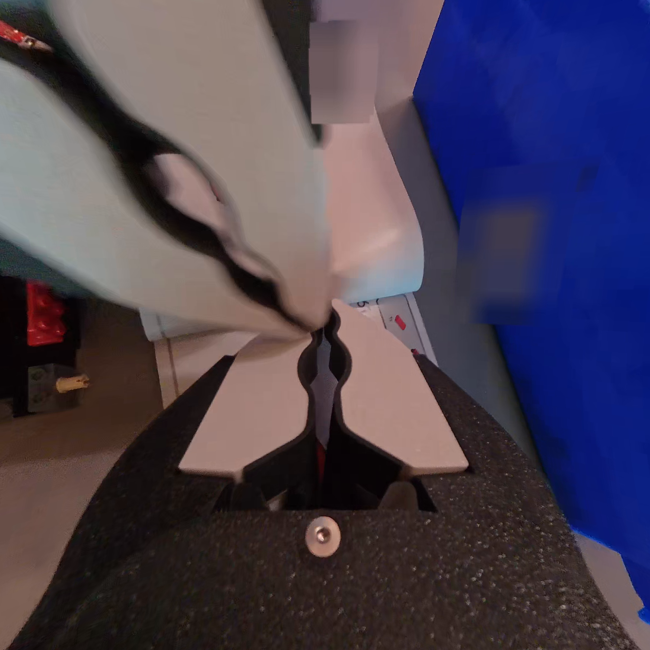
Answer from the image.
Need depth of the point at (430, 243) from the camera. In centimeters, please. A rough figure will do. 17
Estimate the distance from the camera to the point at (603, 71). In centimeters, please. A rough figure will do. 9
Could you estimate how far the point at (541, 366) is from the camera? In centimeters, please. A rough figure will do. 13
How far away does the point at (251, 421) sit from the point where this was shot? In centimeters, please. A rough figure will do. 7
